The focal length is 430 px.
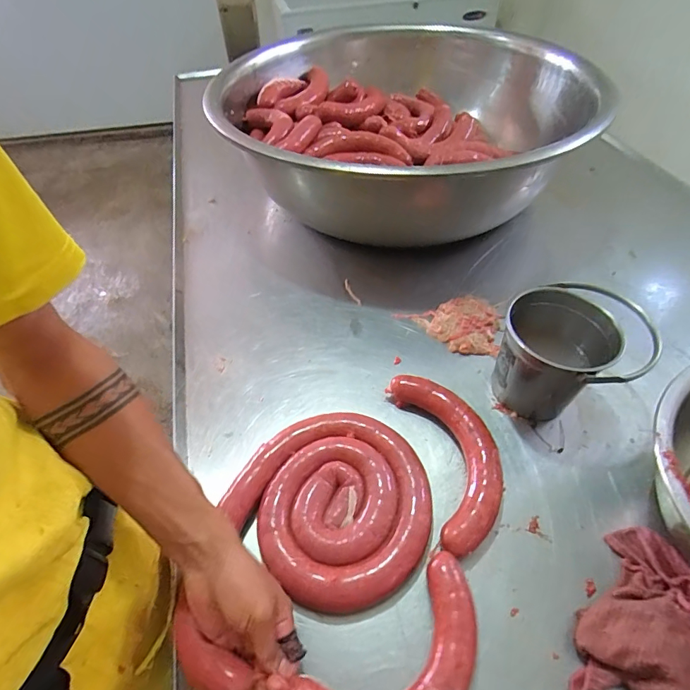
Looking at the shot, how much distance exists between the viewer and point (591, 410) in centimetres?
59.7

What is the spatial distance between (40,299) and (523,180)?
65.4cm

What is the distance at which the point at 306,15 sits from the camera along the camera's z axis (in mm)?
1719

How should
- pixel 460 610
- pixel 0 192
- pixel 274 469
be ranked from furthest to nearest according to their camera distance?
pixel 274 469, pixel 460 610, pixel 0 192

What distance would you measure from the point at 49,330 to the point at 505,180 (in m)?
0.606

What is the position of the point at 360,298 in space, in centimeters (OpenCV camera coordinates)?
(2.7, -8.3, 76.2)

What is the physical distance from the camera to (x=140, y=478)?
1.247 feet

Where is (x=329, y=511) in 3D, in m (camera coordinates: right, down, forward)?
(-0.018, 0.190, 0.491)

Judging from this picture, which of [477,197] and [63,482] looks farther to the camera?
[477,197]

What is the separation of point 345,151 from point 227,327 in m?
0.413

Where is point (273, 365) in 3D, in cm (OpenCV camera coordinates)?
(-11.2, 3.3, 67.3)

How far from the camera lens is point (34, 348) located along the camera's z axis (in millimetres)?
347

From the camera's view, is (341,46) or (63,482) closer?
(63,482)

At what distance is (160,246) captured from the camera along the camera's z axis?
2186mm

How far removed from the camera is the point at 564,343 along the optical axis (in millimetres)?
604

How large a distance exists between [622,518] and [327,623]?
0.354 m

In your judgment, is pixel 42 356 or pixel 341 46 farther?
pixel 341 46

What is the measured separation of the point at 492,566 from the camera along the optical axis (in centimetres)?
47.9

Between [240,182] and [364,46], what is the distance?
0.434 m

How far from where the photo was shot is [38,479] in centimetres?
32.7

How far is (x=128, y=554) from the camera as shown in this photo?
0.412 m

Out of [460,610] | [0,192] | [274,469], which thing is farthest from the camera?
[274,469]

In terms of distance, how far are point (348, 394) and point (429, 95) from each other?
79.2 cm
